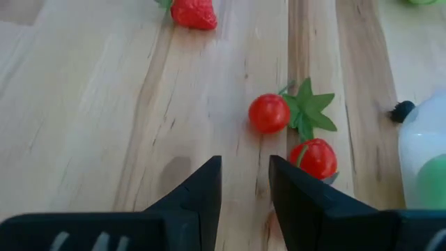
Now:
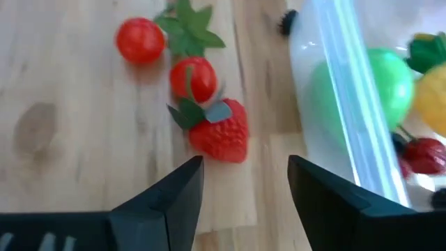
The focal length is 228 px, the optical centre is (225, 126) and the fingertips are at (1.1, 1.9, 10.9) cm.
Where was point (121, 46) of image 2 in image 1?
[254, 117]
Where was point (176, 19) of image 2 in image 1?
[295, 97]
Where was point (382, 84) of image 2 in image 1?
out of view
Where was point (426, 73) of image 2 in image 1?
out of view
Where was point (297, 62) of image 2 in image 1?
[408, 151]
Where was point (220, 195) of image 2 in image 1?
out of view
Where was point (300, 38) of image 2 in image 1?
[414, 128]
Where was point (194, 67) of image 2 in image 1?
[318, 149]
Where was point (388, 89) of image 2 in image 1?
out of view
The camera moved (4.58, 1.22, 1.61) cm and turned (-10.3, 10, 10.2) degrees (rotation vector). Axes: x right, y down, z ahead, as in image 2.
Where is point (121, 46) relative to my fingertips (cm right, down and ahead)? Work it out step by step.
In image 1: (254, 117)
Lens distortion: small
Corrected for the turn = (254, 117) rotated by (10.3, -10, -10.2) degrees = (209, 74)
Shift in x = 209 − 121 = 88 px
Pixels from centre = 209 − 225 = -16 px
Depth = (focal length × move right − pixels from centre × move ahead) ÷ shift = (228 × 4.58 − (-16) × 1.61) ÷ 88 = (1044.24 − (-25.76)) ÷ 88 = 1070 ÷ 88 = 12.2 cm
Right of the camera = (x − centre x) × depth ÷ focal length = (121 − 225) × 12.2 ÷ 228 = -5.6 cm
Down from the camera = (y − centre y) × depth ÷ focal length = (46 − 126) × 12.2 ÷ 228 = -4.3 cm
From the fingertips = (right, down, depth) − fingertips = (-5.6, -4.3, 12.2) − (1.1, 1.9, 10.9) = (-6.7, -6.2, 1.3) cm
Is that point where the fingertips would close? no
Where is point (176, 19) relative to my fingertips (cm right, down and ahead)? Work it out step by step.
In image 1: (295, 97)
Lens distortion: small
Corrected for the turn = (295, 97) rotated by (10.3, -10, -10.2) degrees = (246, 47)
Shift in x = 246 − 176 = 70 px
Pixels from centre = 246 − 225 = 21 px
Depth = (focal length × move right − pixels from centre × move ahead) ÷ shift = (228 × 4.58 − 21 × 1.61) ÷ 70 = (1044.24 − 33.81) ÷ 70 = 1010.43 ÷ 70 = 14.4 cm
Right of the camera = (x − centre x) × depth ÷ focal length = (176 − 225) × 14.4 ÷ 228 = -3.1 cm
Down from the camera = (y − centre y) × depth ÷ focal length = (19 − 126) × 14.4 ÷ 228 = -6.8 cm
From the fingertips = (right, down, depth) − fingertips = (-3.1, -6.8, 14.4) − (1.1, 1.9, 10.9) = (-4.2, -8.7, 3.5) cm
Is that point where the fingertips would close? no
